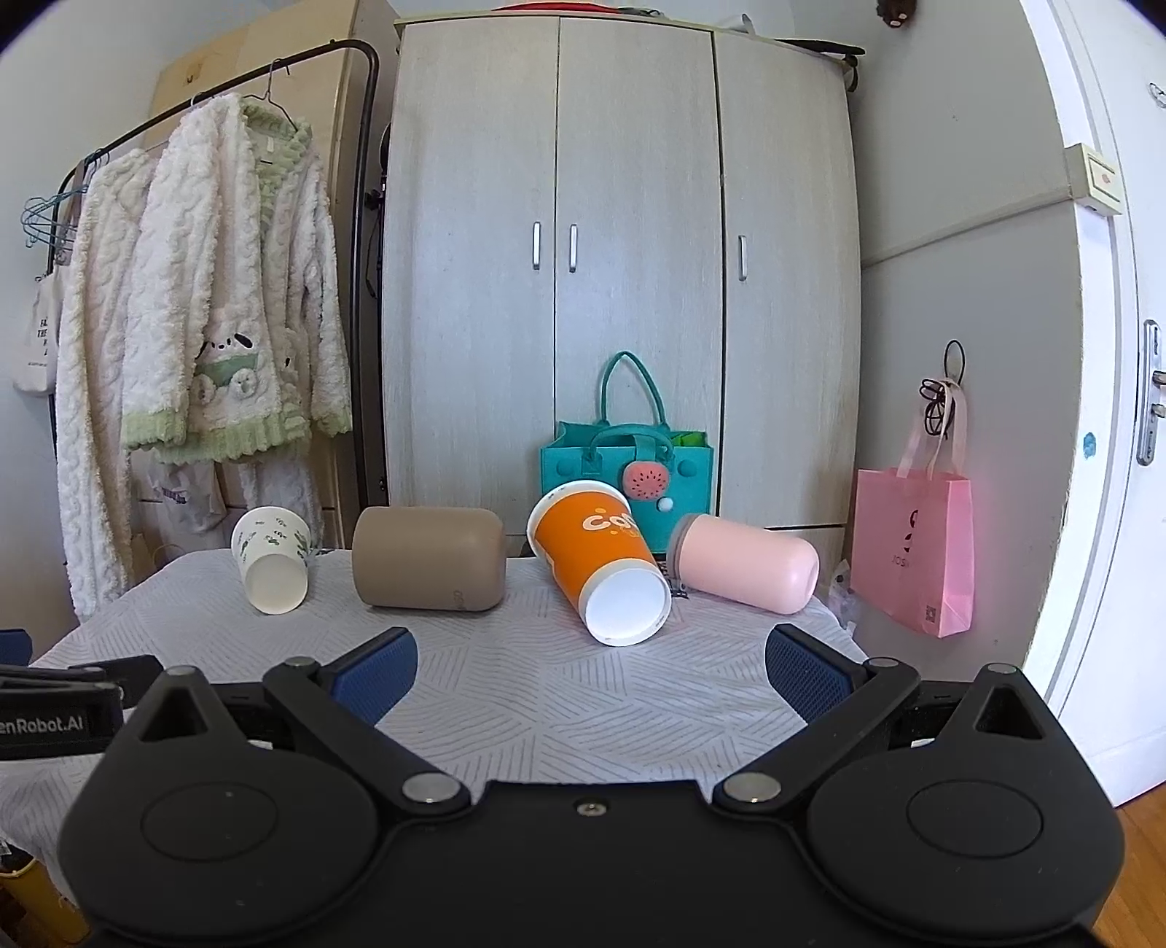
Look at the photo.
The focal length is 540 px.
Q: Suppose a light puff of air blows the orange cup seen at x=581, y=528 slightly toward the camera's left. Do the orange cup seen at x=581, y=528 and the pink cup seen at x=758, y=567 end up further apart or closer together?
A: Further apart.
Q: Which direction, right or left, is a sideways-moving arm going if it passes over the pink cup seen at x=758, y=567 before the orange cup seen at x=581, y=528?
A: Left.
